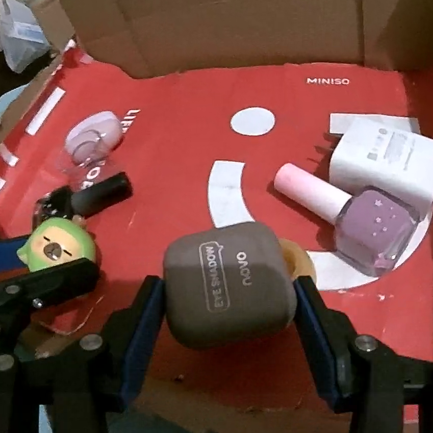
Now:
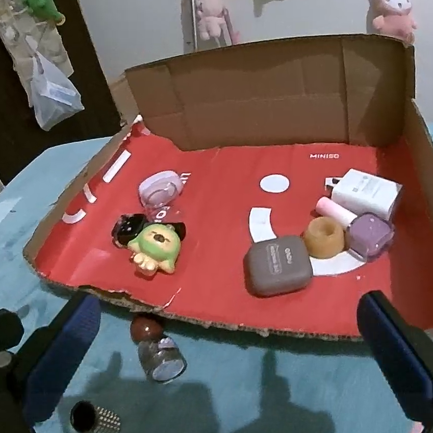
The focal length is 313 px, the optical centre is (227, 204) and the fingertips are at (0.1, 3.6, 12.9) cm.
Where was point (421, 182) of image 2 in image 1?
out of view
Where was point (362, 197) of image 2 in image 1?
[386, 169]
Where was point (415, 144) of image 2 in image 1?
out of view
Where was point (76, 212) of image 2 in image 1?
out of view
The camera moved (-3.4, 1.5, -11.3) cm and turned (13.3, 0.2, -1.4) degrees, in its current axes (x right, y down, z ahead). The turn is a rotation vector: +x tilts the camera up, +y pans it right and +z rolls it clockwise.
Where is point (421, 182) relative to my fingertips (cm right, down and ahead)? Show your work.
In image 1: out of view, so can't triangulate
Depth: about 25.0 cm
Right of the camera: about 17.9 cm
Down from the camera: about -2.0 cm
Offset = (right, down, depth) - fingertips = (17.9, -2.0, 25.0) - (0.1, 3.6, 12.9) = (17.8, -5.6, 12.1) cm
Between the fingers? no
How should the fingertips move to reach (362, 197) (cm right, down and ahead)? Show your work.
In image 1: (386, 169)
Lens distortion: too large to triangulate
Depth: about 26.3 cm
Right of the camera: about 12.1 cm
Down from the camera: about -0.6 cm
Offset = (right, down, depth) - fingertips = (12.1, -0.6, 26.3) - (0.1, 3.6, 12.9) = (12.0, -4.2, 13.4) cm
Between the fingers? no
